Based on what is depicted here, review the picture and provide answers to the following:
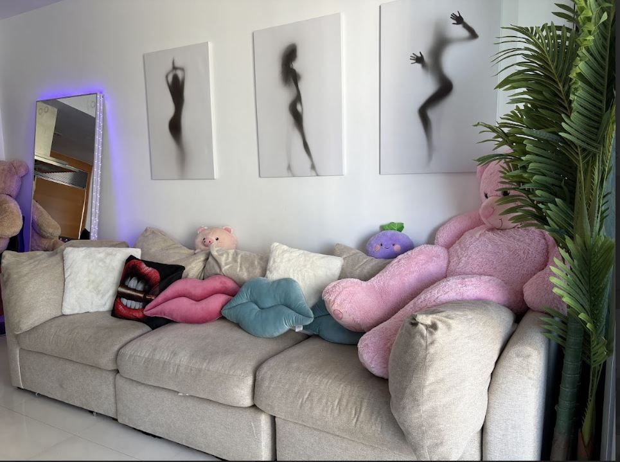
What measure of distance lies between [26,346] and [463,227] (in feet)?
7.98

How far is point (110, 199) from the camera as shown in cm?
379

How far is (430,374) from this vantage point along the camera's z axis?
140 centimetres

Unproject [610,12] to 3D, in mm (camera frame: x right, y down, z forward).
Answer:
(842, -613, 1359)

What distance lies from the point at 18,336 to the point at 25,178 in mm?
2057

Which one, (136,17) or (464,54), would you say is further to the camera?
(136,17)

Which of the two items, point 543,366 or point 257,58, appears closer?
point 543,366

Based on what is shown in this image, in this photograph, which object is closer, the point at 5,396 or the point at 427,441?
the point at 427,441

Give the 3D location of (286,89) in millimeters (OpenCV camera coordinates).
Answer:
(-139, -825, 2828)

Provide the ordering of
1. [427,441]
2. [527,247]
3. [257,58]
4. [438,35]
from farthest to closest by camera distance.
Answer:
[257,58] → [438,35] → [527,247] → [427,441]

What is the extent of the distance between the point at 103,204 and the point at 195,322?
185 centimetres

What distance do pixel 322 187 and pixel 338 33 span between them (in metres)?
0.84

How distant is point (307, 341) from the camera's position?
2.22 m

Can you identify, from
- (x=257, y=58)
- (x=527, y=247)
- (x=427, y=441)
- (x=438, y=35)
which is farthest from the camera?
(x=257, y=58)

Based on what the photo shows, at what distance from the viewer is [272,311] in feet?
7.47

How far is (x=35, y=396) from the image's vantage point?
2744mm

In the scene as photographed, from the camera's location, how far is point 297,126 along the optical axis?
9.26 ft

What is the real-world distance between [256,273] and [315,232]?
458 mm

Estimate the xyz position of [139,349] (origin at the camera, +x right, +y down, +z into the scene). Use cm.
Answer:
(-80, 56, 228)

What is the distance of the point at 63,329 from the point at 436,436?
80.6 inches

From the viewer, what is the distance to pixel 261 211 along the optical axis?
3.07 m

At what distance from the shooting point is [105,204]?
12.6 ft

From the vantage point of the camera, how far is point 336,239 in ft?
9.24
